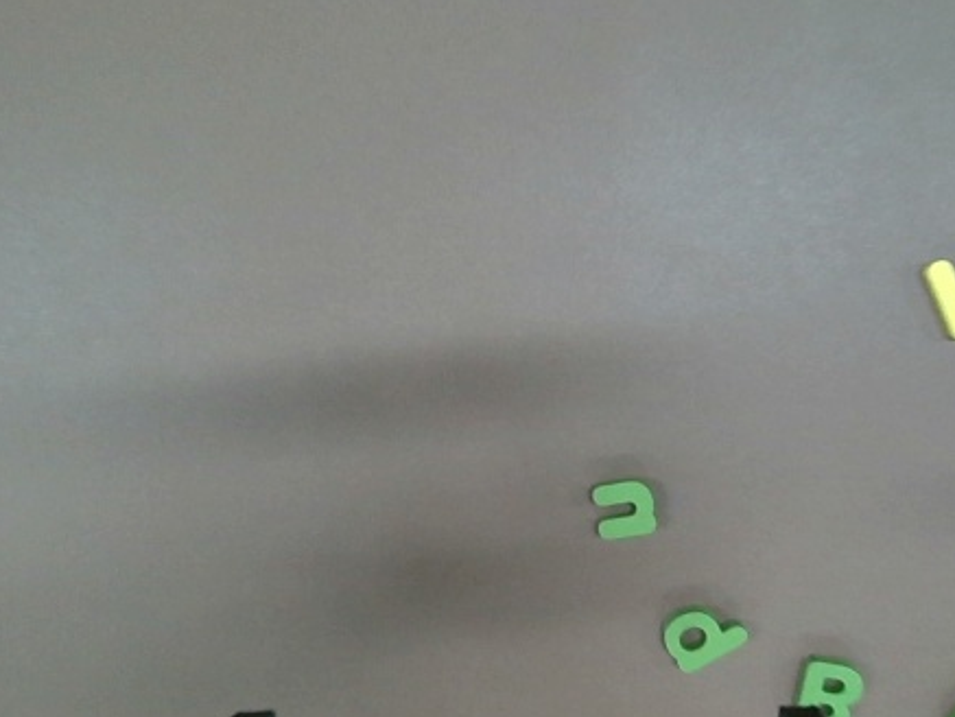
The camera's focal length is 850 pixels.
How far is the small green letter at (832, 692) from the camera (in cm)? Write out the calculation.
True size ≈ 2.5 cm
Edge pixels: (803, 680), (856, 703)
Size in the image = sqrt((856 - 803)^2 + (703 - 680)^2) = 58 px
Distance = focal length * true size / size in the image = 850 * 2.5 / 58 = 36.6 cm
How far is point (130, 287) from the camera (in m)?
0.35
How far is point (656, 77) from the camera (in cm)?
32.9
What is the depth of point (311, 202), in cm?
34.2
